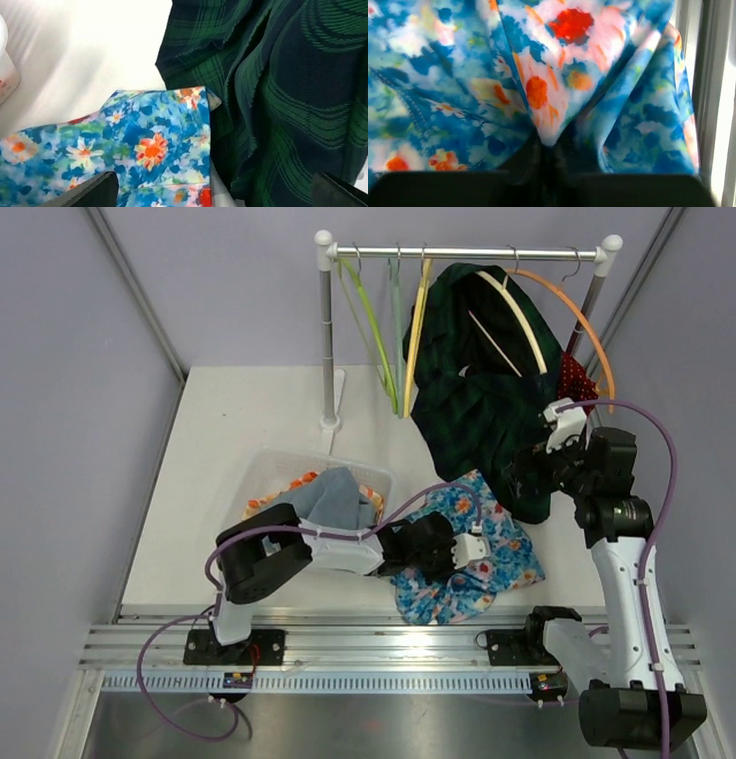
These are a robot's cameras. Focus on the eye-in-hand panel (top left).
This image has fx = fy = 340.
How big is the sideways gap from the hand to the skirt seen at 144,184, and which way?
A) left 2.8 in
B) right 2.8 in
A

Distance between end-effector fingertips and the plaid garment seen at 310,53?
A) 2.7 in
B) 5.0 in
A

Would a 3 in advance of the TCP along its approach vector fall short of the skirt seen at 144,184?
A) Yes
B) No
A

